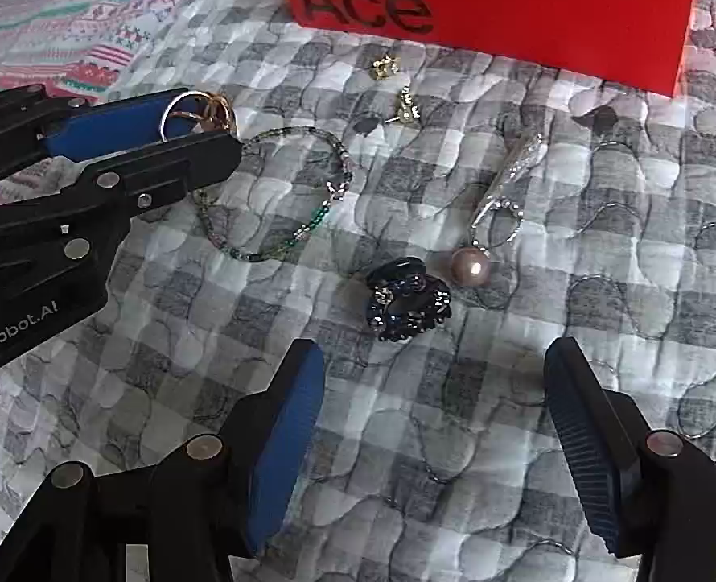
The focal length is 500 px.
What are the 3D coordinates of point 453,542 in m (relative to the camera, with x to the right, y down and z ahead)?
(0.022, 0.067, 0.117)

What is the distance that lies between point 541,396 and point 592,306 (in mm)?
30

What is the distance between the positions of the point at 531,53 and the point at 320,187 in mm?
96

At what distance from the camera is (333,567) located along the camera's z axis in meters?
0.124

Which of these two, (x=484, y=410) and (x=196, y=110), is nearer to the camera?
(x=484, y=410)

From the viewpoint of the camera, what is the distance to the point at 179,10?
0.925 feet

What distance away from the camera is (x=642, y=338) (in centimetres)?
12.0

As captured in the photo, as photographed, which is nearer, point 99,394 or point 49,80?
point 99,394

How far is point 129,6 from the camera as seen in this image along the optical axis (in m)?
0.412

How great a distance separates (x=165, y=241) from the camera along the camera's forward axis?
18.9 cm

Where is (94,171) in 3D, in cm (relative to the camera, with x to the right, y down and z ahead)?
(-7.6, -3.1, 12.4)

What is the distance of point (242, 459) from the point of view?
0.275 feet

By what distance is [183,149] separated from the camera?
5.47 inches

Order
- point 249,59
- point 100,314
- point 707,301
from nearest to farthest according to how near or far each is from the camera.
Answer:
point 707,301
point 100,314
point 249,59

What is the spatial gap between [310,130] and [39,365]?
0.160 metres

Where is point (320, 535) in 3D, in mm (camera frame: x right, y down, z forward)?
(-13, 70, 129)

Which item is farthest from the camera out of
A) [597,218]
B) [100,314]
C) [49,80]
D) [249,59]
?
[49,80]

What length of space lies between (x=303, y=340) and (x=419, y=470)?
47 millimetres

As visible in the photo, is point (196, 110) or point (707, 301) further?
point (196, 110)

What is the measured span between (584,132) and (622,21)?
0.136 feet

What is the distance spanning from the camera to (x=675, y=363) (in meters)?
0.114

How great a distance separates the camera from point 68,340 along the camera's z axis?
187mm

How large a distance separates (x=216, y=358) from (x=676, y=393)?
141mm
